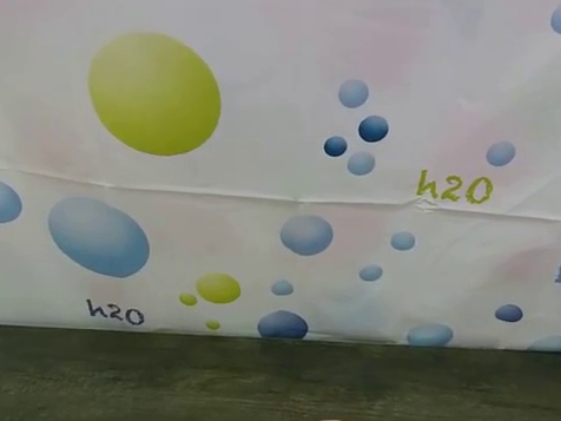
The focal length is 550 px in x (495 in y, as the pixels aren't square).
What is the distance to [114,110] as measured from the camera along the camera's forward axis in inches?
21.50

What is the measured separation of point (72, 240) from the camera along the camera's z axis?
26.12 inches

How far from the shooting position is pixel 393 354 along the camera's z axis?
27.63 inches

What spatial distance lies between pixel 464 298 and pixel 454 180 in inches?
7.29

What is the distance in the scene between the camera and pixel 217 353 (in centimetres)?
69.3

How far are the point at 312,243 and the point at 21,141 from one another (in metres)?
0.33

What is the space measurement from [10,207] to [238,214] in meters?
0.26

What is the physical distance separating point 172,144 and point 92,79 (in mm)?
95

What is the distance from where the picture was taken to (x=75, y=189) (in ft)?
2.02

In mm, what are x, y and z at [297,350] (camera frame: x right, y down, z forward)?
(21, 202, 702)

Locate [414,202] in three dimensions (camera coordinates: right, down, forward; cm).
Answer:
(14.4, -0.9, 59.5)

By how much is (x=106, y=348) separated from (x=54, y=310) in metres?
0.10

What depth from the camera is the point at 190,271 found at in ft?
2.20

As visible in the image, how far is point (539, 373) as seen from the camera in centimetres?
68.0

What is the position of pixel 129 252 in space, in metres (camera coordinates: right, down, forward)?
(-0.179, 0.056, 0.660)

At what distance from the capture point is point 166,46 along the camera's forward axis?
503 millimetres

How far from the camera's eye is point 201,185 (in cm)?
59.2
